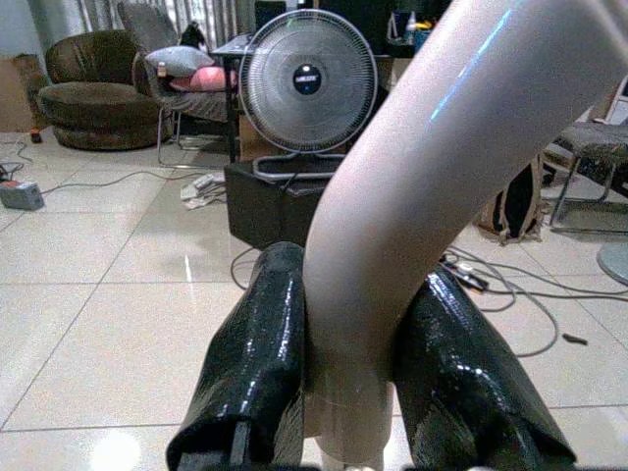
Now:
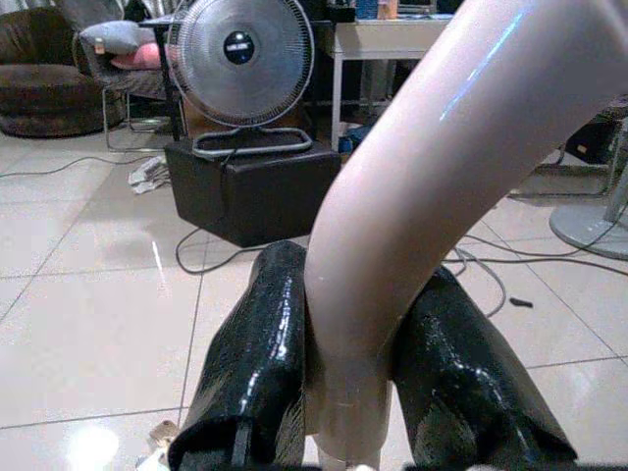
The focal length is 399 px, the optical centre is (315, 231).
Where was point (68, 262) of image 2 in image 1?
[128, 272]
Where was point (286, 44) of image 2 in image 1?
[350, 77]
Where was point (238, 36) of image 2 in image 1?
[306, 69]
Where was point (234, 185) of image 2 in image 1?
[291, 208]
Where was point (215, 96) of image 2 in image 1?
[280, 123]
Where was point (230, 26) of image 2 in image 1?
[299, 59]
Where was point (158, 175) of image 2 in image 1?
[209, 192]
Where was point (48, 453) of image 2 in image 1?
[124, 456]
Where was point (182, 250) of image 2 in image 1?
[236, 267]
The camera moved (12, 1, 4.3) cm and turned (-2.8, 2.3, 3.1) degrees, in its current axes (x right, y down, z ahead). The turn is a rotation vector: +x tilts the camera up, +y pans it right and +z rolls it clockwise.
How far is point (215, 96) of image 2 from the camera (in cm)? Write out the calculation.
Match in image 1: (280, 123)
Lens distortion: small
With the camera's turn undone = (280, 123) rotated by (2.8, -2.3, -3.1) degrees = (257, 104)
Shift in x = 257 - 215 = 42 px
Pixels from centre = 257 - 315 = -58 px
Depth = (focal length * move right - pixels from centre * move ahead) / shift = (399 * 12 - (-58) * 4.3) / 42 = (4788 - (-249.4)) / 42 = 5037.4 / 42 = 119.9 cm
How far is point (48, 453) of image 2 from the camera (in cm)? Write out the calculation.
Match in image 1: (124, 456)
Lens distortion: small
With the camera's turn undone = (124, 456) rotated by (2.8, -2.3, -3.1) degrees = (121, 445)
Shift in x = 121 - 48 = 73 px
Pixels from centre = 121 - 315 = -194 px
Depth = (focal length * move right - pixels from centre * move ahead) / shift = (399 * 12 - (-194) * 4.3) / 73 = (4788 - (-834.2)) / 73 = 5622.2 / 73 = 77.0 cm
